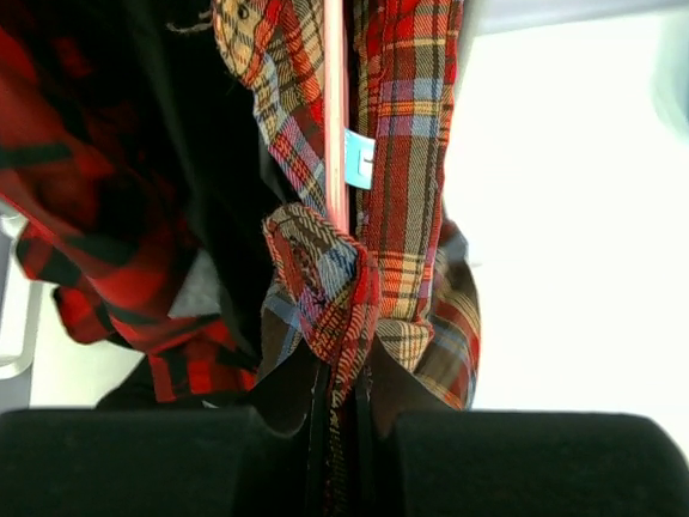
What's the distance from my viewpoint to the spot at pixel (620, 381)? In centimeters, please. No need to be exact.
47 centimeters
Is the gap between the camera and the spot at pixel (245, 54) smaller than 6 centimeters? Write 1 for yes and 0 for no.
0
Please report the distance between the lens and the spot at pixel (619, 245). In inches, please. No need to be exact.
21 inches
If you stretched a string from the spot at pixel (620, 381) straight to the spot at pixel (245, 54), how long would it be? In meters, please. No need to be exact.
0.50 meters
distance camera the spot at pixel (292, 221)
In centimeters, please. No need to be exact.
12 centimeters
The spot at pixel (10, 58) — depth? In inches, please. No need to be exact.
7 inches
